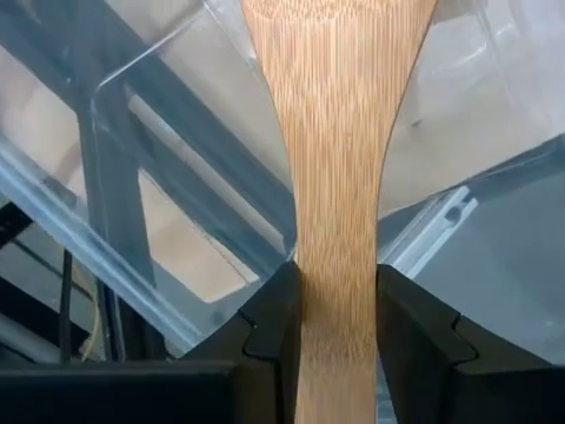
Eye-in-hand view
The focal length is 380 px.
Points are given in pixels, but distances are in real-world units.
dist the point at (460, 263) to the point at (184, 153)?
232 mm

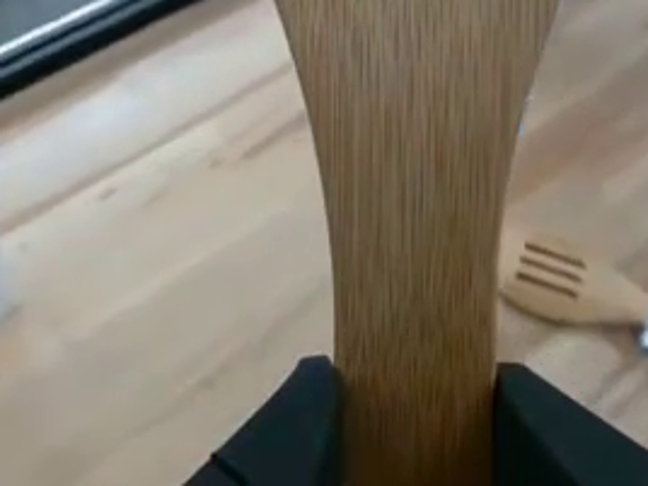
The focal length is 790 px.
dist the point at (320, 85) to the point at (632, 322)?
449 mm

